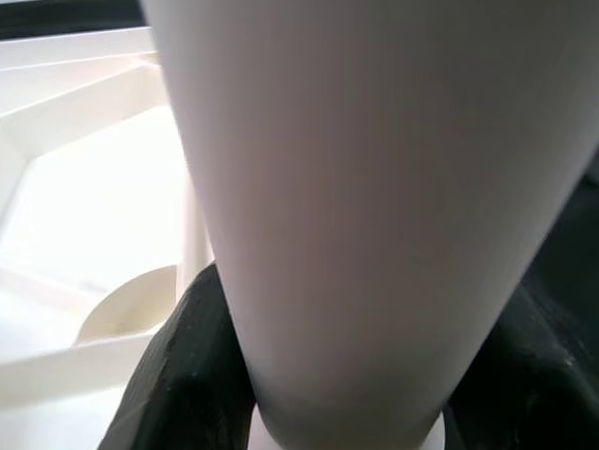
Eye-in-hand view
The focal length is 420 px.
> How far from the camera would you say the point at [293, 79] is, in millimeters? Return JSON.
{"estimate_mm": 39}
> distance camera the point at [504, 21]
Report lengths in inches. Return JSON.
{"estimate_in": 1.3}
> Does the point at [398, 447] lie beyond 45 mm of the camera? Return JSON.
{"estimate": true}
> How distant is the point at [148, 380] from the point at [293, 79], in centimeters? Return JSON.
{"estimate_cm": 4.4}
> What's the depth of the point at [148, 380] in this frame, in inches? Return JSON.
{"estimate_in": 2.2}
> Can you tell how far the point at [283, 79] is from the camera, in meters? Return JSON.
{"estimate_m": 0.039}
